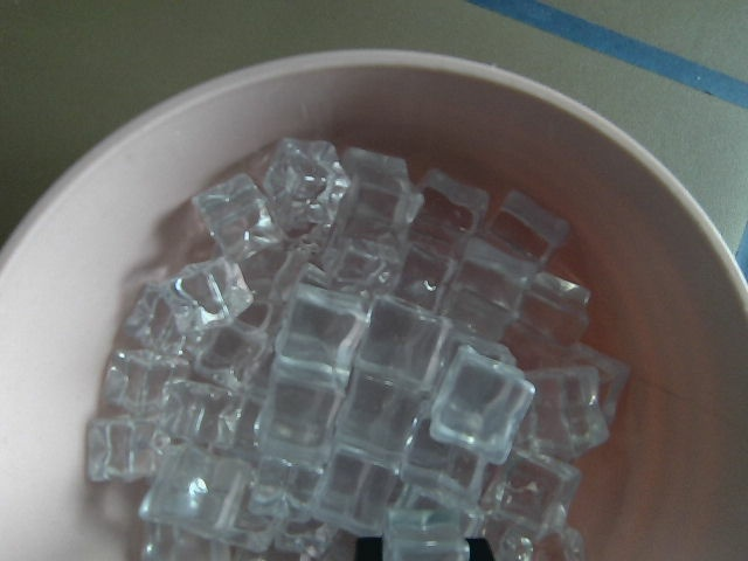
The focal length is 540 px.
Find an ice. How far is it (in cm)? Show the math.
Pixel: (482, 403)
Opposite edges: (463, 446), (500, 361)
Apparent size = √((500 - 463)² + (446 - 361)²) = 93 px
True size ≈ 2.8 cm
Distance from the camera = focal length × true size / apparent size = 540 × 2.8 / 93 = 16.3 cm
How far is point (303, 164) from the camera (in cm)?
16.1
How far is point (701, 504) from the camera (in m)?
0.152
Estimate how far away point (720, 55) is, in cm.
22.6
